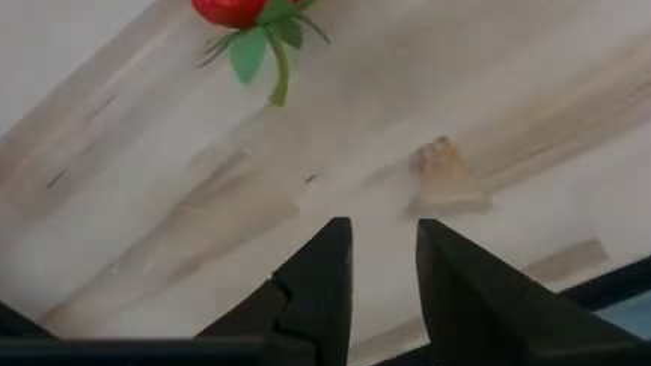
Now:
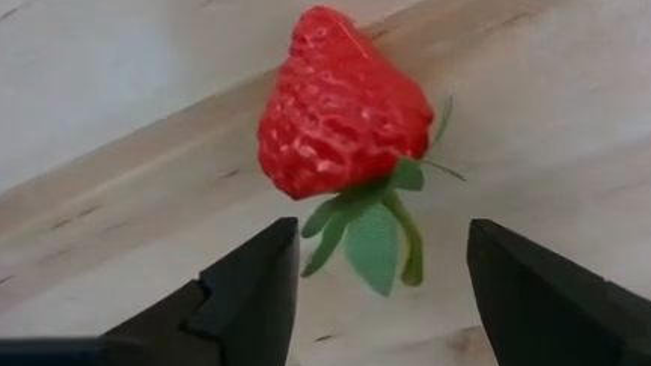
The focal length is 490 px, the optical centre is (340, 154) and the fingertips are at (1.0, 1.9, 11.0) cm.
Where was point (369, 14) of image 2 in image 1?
out of view
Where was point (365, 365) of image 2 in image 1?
[349, 200]
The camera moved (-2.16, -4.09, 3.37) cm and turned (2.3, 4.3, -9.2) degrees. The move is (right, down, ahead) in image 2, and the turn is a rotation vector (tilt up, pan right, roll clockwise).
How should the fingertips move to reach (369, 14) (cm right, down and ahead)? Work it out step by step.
In image 1: out of view, so can't triangulate
Depth by eye ~ 9.8 cm
Right of the camera = (x - centre x) * depth / focal length = (369 - 340) * 9.8 / 490 = 0.6 cm
Down from the camera = (y - centre y) * depth / focal length = (14 - 154) * 9.8 / 490 = -2.8 cm
From the fingertips = (right, down, depth) - fingertips = (0.6, -2.8, 9.8) - (1.0, 1.9, 11.0) = (-0.4, -4.7, -1.2) cm
Would closing now pinch that exact spot? no
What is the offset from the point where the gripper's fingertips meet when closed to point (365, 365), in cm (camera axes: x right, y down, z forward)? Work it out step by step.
In image 1: (349, 200)
Lens distortion: small
Without the rotation = (349, 200) rotated by (-2.3, -4.3, 9.2) degrees = (303, 218)
Shift in y = 218 - 365 = -147 px
Pixels from centre = 218 - 154 = 64 px
Depth = (focal length * move down - pixels from centre * move ahead) / shift = (490 * (-4.09) - 64 * 3.37) / (-147) = (-2004.1 - 215.68) / (-147) = -2219.78 / (-147) = 15.1 cm
Right of the camera = (x - centre x) * depth / focal length = (365 - 340) * 15.1 / 490 = 0.8 cm
Down from the camera = (y - centre y) * depth / focal length = (365 - 154) * 15.1 / 490 = 6.5 cm
From the fingertips = (right, down, depth) - fingertips = (0.8, 6.5, 15.1) - (1.0, 1.9, 11.0) = (-0.2, 4.6, 4.1) cm
Would closing now pinch that exact spot? no
